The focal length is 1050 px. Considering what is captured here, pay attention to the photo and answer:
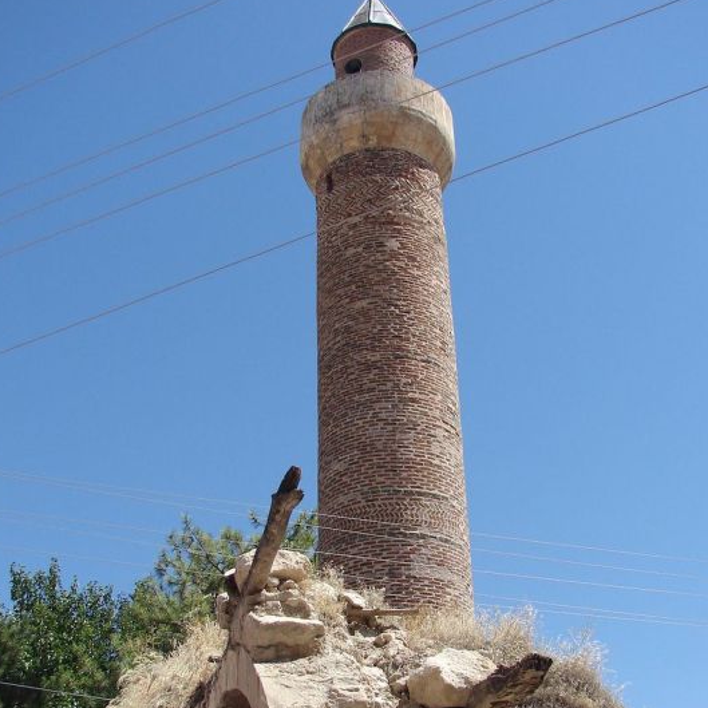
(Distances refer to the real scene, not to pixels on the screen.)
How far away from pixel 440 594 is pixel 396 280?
12.4ft

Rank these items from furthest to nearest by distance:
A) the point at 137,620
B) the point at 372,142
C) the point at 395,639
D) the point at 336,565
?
the point at 137,620
the point at 372,142
the point at 336,565
the point at 395,639

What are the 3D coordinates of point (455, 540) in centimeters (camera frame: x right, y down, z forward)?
(111, 204, 1144)

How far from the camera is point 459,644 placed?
864cm

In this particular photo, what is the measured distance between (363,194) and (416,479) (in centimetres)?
388

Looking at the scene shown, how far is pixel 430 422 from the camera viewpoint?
11.9 metres

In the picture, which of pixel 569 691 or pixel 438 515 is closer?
pixel 569 691

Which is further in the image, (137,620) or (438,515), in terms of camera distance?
(137,620)

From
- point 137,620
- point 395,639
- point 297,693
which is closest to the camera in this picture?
point 297,693

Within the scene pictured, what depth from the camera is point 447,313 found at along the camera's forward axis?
42.5 ft

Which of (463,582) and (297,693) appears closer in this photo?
(297,693)

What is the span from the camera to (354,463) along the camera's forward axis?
1159 centimetres

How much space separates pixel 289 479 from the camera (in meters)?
7.04

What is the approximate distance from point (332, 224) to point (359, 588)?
480 centimetres

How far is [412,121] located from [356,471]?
488 cm

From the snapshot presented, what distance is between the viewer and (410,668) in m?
7.75

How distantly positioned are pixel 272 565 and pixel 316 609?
22.7 inches

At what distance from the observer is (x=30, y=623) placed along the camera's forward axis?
19.1 m

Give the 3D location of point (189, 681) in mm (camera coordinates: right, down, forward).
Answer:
(-1556, 3100, 9880)

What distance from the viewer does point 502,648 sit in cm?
855

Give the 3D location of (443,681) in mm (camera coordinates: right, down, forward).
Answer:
(606, 2213, 7041)

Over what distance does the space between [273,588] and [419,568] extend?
313 centimetres

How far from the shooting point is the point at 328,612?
8.37 meters
